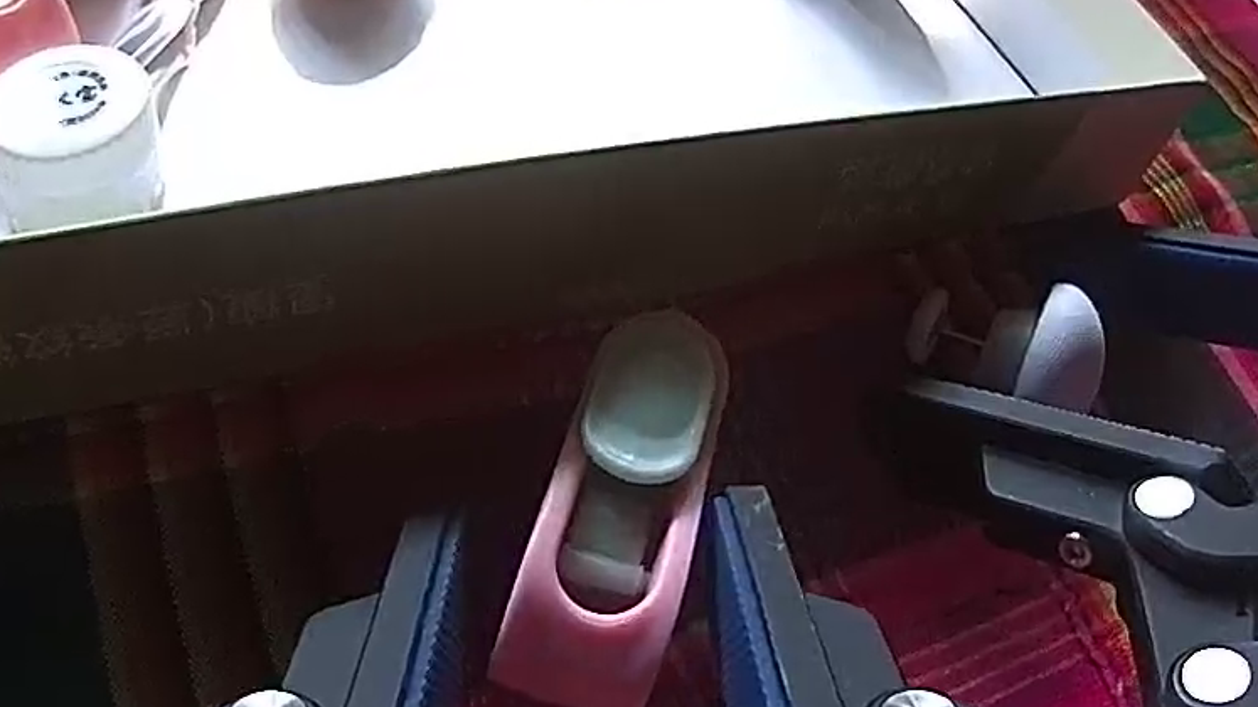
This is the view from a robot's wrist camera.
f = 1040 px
Input: How wide is the pink holder near column 583, row 657 where the fingers would close on it (mm)? A rough figure will do.
Output: 17 mm.
Input: I want to know how far the box near column 499, row 164 is from the camera. Measure in mm. A rough figure will do.
Output: 119 mm.
Input: I want to know how far the box near column 499, row 164 is from the pink holder near column 583, row 657. Measure in mm. A rough figure will do.
Output: 56 mm.
